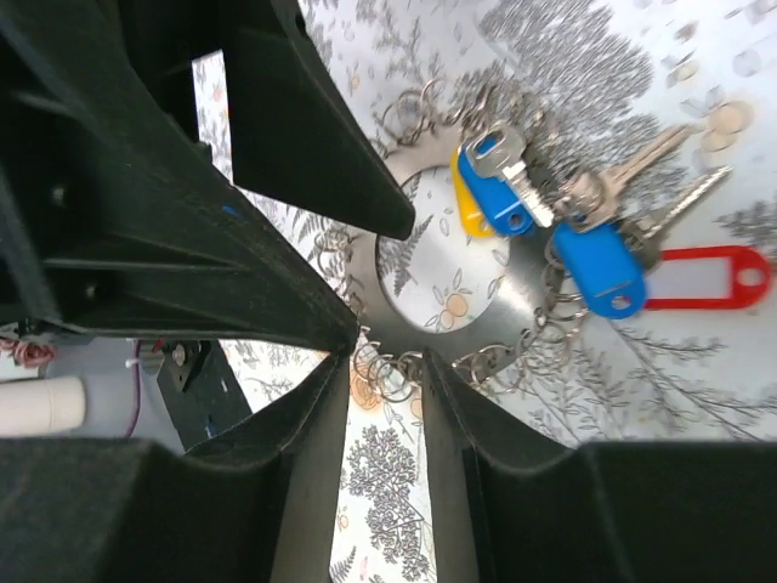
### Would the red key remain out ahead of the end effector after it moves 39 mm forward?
No.

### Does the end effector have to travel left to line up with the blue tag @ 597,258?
No.

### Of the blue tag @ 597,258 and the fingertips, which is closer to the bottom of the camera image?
The fingertips.

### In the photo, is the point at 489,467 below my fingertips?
Yes.

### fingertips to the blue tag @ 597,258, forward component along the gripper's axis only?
47 mm.

